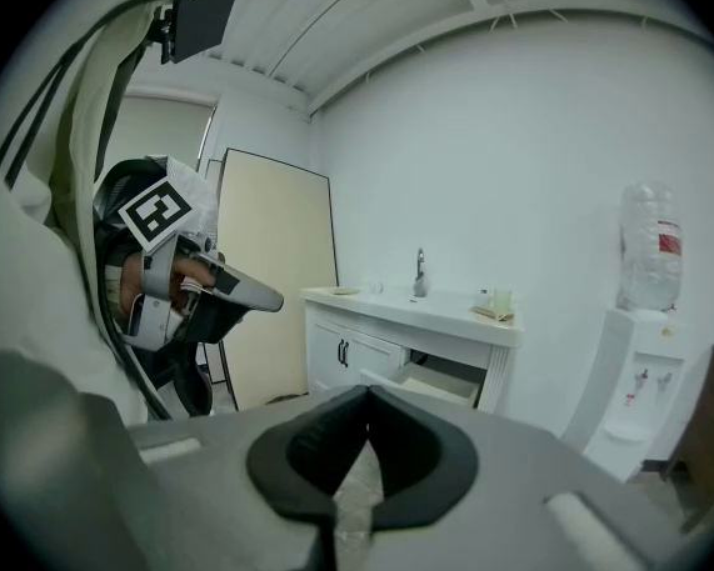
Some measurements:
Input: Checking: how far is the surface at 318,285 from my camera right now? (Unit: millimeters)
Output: The surface at 318,285 sits about 1426mm away.
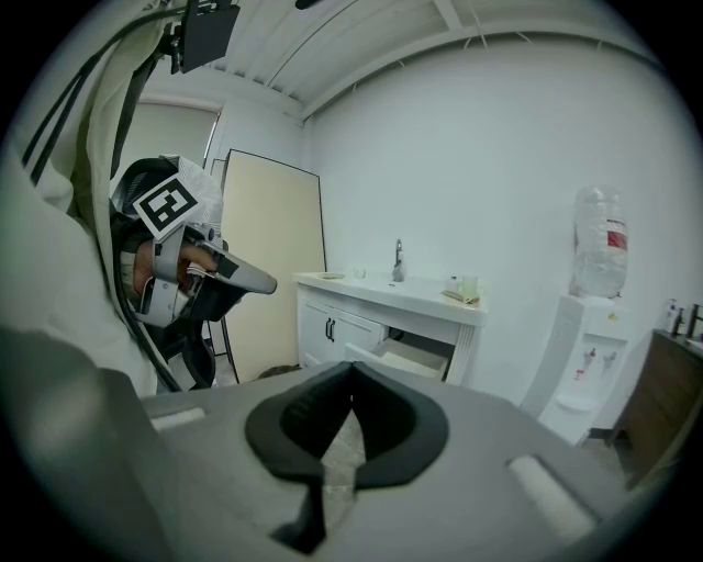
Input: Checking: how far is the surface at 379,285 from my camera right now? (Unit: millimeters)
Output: The surface at 379,285 sits about 883mm away.
